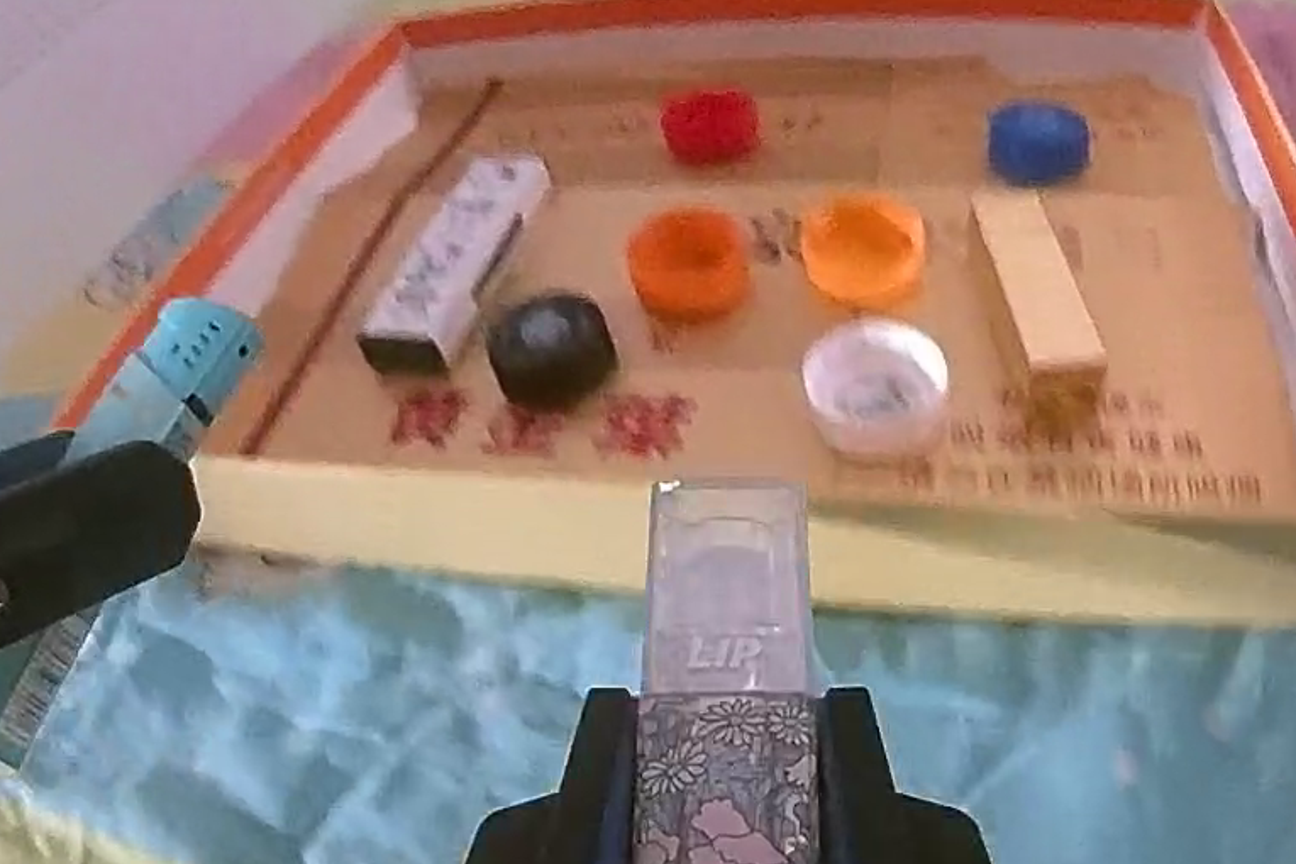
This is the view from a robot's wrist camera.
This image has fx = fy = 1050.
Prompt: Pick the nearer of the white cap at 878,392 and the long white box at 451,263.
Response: The white cap.

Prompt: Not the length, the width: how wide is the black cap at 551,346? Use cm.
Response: Roughly 2.9 centimeters.

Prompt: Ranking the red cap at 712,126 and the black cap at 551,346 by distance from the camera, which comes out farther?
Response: The red cap.

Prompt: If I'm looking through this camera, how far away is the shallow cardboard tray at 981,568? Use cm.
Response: Roughly 18.0 centimeters.

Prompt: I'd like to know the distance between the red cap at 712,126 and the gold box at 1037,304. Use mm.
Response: Roughly 130 millimeters.

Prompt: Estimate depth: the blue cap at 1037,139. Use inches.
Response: Roughly 10.9 inches.

